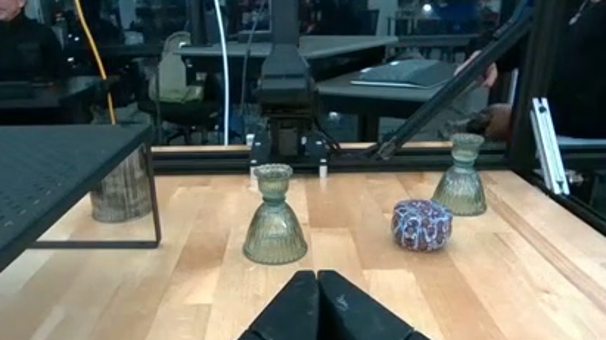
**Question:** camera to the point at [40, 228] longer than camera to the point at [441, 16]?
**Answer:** no

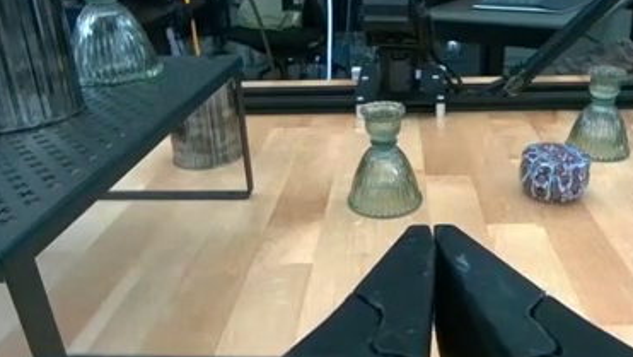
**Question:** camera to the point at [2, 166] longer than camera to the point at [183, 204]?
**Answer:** no

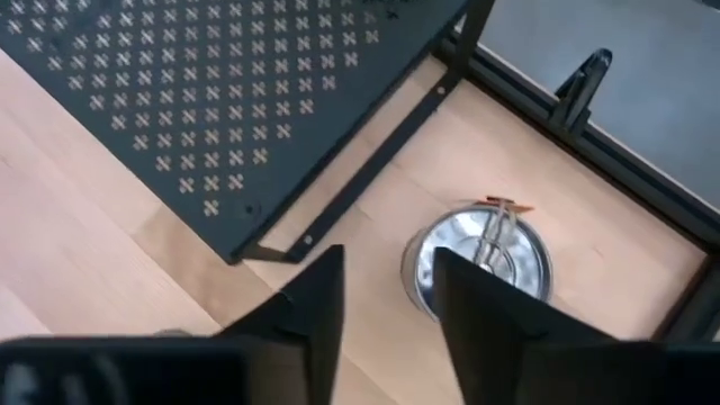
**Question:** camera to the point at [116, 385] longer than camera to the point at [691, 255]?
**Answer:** no

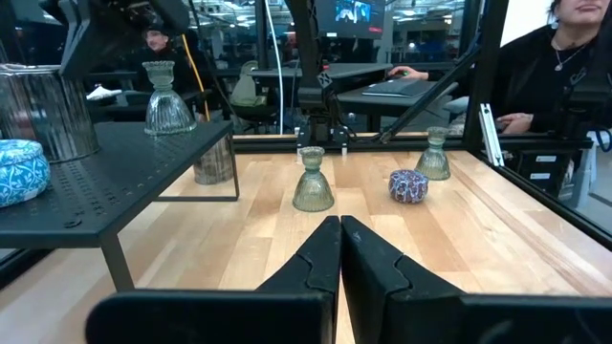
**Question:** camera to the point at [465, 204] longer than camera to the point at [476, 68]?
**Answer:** no

